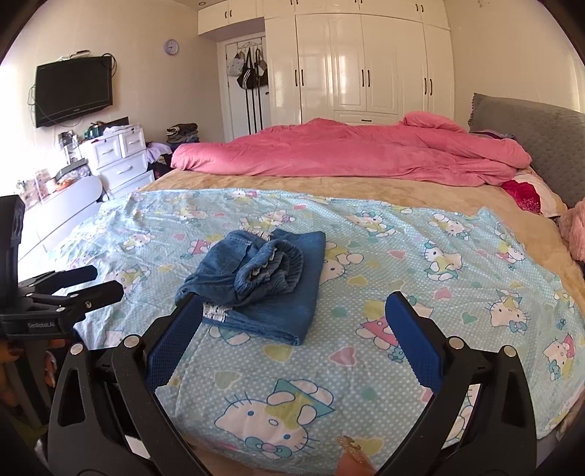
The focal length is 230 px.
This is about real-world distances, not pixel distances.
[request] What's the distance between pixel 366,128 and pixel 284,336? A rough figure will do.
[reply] approx. 117 centimeters
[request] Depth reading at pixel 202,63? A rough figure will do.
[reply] approx. 236 centimeters
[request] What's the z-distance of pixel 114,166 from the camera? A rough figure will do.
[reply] approx. 121 centimeters
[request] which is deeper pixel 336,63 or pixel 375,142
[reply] pixel 336,63
